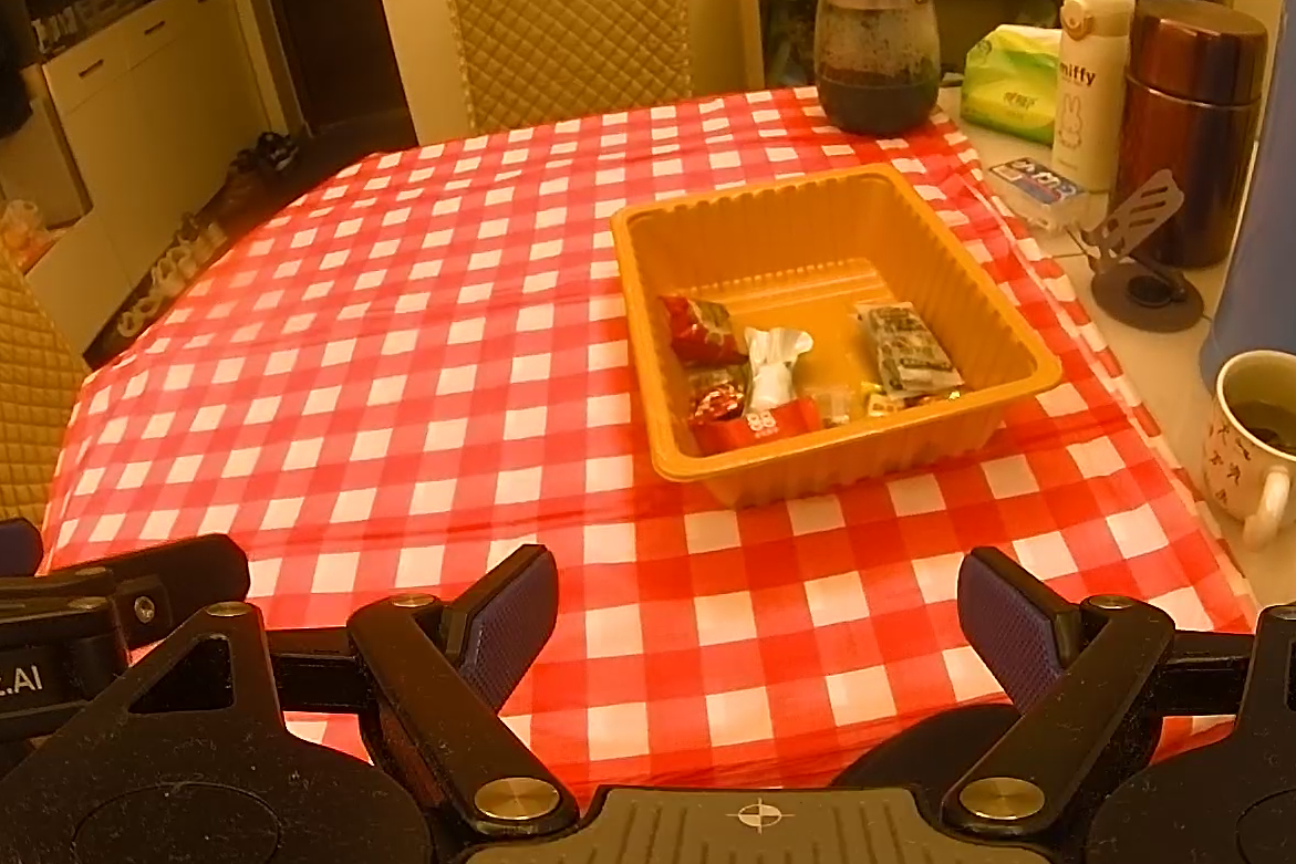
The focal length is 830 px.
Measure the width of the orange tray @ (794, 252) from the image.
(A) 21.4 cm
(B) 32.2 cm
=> A
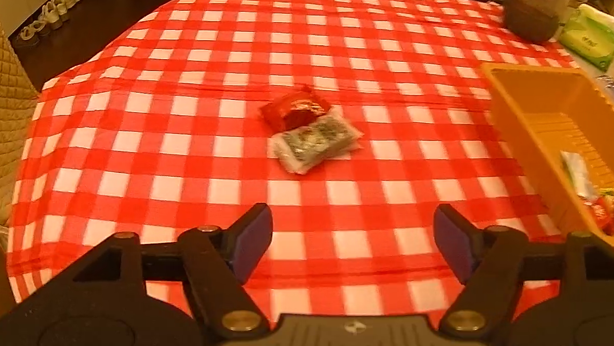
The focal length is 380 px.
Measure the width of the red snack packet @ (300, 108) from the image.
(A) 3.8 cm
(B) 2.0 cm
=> A
